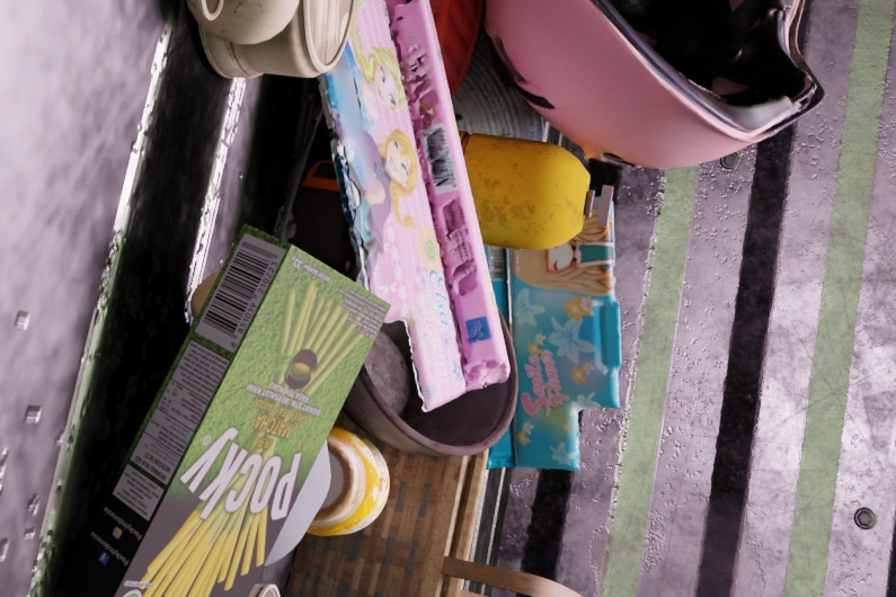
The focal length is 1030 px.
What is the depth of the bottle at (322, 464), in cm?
47.9
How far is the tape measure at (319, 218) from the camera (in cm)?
58.1
